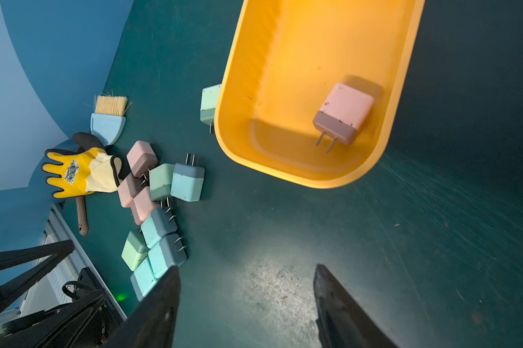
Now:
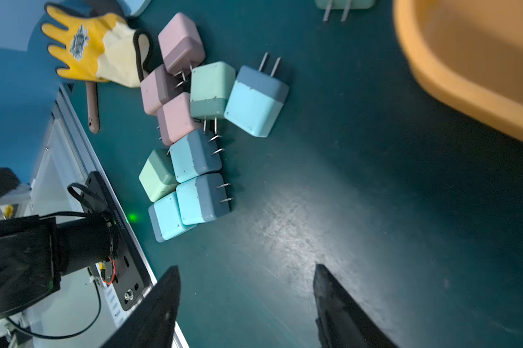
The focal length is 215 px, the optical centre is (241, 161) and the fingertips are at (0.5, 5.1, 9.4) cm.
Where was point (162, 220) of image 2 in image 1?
[140, 282]
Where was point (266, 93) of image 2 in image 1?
[189, 175]
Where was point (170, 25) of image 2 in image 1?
[133, 148]
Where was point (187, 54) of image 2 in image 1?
[145, 163]
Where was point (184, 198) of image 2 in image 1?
[154, 258]
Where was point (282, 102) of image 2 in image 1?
[202, 177]
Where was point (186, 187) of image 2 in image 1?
[154, 250]
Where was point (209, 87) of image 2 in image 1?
[160, 179]
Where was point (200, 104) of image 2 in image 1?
[156, 191]
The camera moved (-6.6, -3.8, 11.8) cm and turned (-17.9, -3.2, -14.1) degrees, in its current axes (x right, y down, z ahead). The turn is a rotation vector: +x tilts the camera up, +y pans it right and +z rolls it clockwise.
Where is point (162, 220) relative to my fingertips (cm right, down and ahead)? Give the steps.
Same point in image 1: (140, 282)
Lens distortion: small, but non-square pixels can throw off triangulation
Estimated depth: about 23.7 cm
Right of the camera: about -8.8 cm
Down from the camera: about 6.1 cm
Offset = (right, down, depth) - fingertips = (-8.8, 6.1, 23.7) - (0.5, 5.1, 9.4) = (-9.3, 1.0, 14.3) cm
If I closed now, would that point be between the fingertips? no
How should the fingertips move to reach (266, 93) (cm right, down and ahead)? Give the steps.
Same point in image 1: (189, 175)
Lens distortion: small
Corrected for the turn = (189, 175) rotated by (17.9, 3.2, 14.1) degrees = (206, 95)
Shift in x = 206 - 266 = -60 px
Pixels from centre = 206 - 241 = -35 px
Depth = (focal length * move right - pixels from centre * move ahead) / shift = (215 * (-6.6) - (-35) * 11.8) / (-60) = (-1419 - (-413)) / (-60) = -1006 / (-60) = 16.8 cm
Right of the camera: about 2.0 cm
Down from the camera: about -5.0 cm
Offset = (right, down, depth) - fingertips = (2.0, -5.0, 16.8) - (0.5, 5.1, 9.4) = (1.5, -10.1, 7.4) cm
If I closed now, would that point be between the fingertips? no
